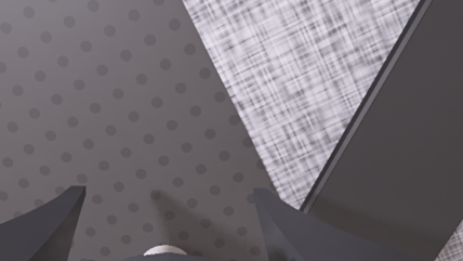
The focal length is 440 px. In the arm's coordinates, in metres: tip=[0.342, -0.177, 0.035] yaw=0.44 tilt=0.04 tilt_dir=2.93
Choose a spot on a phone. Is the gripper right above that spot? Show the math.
Phone: at (438, 118)
Spot straight below the gripper: (173, 143)
Error right in the image: about 0.123 m
Error up in the image: about 0.018 m
Image right, in the arm's axes = (cos(yaw), sin(yaw)) = (cos(0.44), sin(0.44)) = (0.905, 0.426)
Image up, in the arm's axes = (-sin(yaw), cos(yaw)) = (-0.426, 0.905)
Move = error right * image right + error up * image up = 0.123 * (0.905, 0.426) + 0.018 * (-0.426, 0.905) = (0.104, 0.069) m
New position = tip + move = (0.342, -0.177) + (0.104, 0.069) = (0.446, -0.108) m
Length of the move = sqrt(0.104^2 + 0.069^2) = 0.125 m
Lined up (within 0.02 m)? 0.125 >= 0.02, so no
